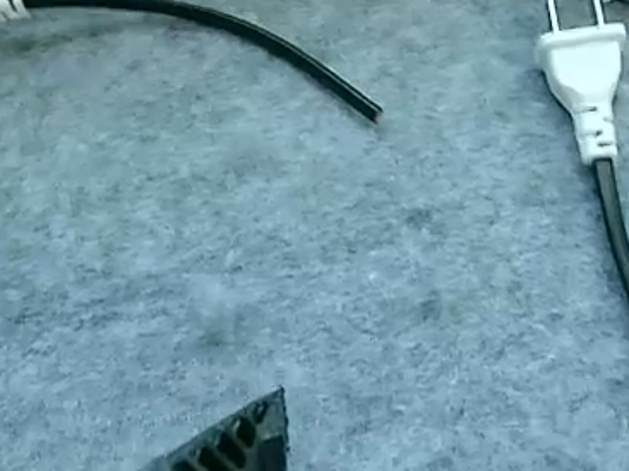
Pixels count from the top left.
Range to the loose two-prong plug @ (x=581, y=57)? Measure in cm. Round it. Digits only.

22

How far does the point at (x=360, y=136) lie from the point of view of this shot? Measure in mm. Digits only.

228

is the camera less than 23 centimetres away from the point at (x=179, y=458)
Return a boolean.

True

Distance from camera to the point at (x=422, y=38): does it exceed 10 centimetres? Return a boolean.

True

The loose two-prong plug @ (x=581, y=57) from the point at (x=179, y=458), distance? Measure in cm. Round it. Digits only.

16

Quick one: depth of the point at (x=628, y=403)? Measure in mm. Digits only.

182

